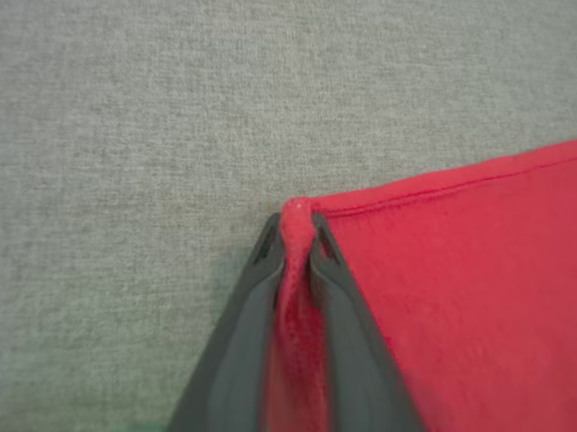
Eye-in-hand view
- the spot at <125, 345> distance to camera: 83 mm.
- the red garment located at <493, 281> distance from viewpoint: 103 mm.
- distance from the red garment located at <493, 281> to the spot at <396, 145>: 60 mm.
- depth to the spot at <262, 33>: 108 mm.
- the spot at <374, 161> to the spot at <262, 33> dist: 65 mm.
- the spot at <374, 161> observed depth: 106 mm.
